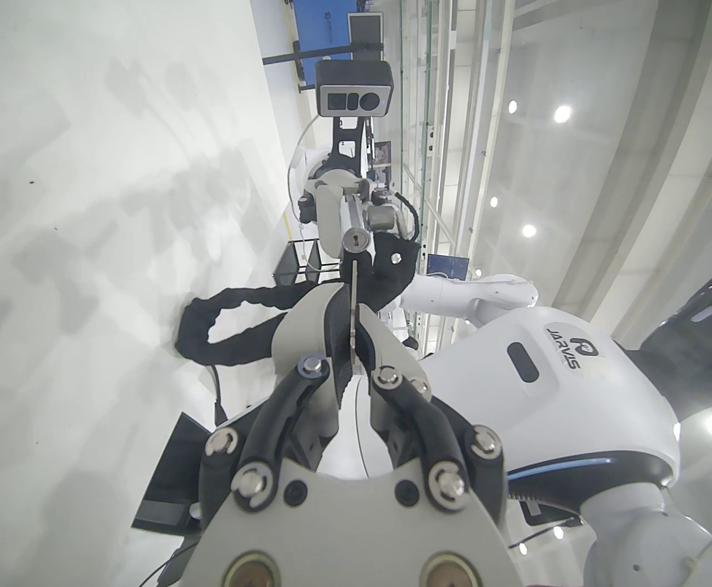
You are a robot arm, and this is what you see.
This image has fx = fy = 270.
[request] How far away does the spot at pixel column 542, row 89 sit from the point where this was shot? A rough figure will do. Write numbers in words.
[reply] twelve feet
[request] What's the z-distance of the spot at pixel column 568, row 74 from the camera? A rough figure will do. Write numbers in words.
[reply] eleven feet
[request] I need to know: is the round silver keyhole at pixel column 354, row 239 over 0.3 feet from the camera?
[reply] yes
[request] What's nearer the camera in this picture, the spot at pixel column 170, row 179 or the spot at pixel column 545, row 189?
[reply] the spot at pixel column 170, row 179
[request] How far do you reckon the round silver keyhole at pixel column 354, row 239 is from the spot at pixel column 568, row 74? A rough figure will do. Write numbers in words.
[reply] eighteen feet
